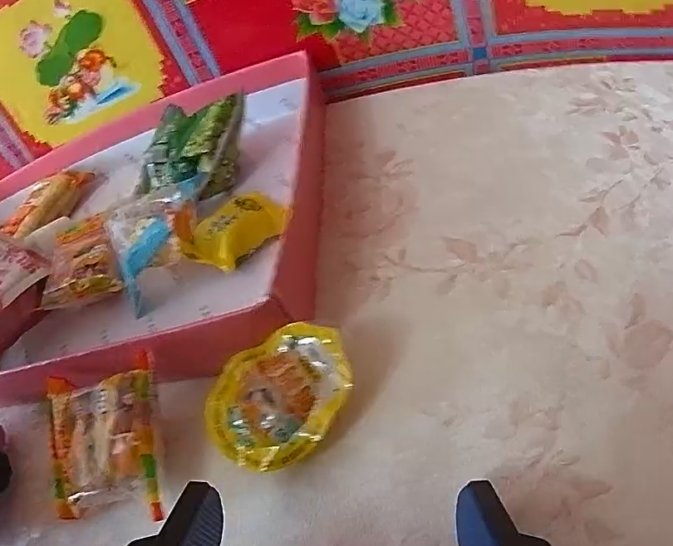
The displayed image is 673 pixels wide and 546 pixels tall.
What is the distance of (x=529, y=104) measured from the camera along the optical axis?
0.739 feet

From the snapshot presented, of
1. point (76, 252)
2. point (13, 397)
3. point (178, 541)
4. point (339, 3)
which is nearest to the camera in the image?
point (178, 541)

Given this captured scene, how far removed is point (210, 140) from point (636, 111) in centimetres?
19.8

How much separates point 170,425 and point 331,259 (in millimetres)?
85

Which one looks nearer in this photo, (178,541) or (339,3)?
(178,541)

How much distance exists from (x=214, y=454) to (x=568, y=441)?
0.107 m

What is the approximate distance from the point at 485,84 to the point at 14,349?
0.277 m

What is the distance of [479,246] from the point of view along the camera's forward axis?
177 millimetres

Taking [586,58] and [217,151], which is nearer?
[217,151]

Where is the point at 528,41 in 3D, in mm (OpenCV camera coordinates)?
(102, -130, 245)

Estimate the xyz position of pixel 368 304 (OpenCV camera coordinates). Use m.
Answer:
(0.011, 0.011, 0.174)

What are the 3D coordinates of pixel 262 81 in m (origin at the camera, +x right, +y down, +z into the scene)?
(-0.040, -0.106, 0.266)

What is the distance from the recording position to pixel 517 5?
0.230 metres

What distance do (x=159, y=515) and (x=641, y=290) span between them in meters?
0.166

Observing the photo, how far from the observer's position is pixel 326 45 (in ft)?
0.840

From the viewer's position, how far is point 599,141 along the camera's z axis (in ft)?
0.641

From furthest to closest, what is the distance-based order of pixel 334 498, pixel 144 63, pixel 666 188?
pixel 144 63, pixel 666 188, pixel 334 498

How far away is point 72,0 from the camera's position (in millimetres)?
225

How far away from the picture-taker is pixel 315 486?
0.135 metres

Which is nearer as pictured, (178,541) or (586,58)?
(178,541)

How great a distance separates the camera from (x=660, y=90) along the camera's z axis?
0.209 metres

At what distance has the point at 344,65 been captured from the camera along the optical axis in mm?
265

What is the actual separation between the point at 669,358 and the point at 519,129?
12.5 centimetres
